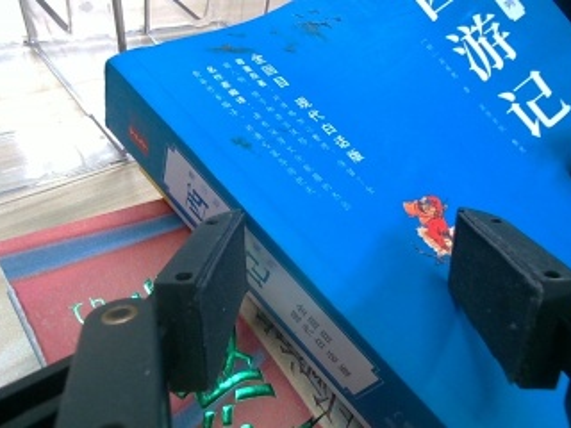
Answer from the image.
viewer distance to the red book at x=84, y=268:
12 centimeters.
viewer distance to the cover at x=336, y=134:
11 centimeters.
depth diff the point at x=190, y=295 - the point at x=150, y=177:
-5 centimeters.
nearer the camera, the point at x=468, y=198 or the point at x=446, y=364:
The point at x=446, y=364.
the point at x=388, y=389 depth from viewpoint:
8 centimeters.
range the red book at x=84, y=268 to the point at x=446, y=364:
11 centimeters.
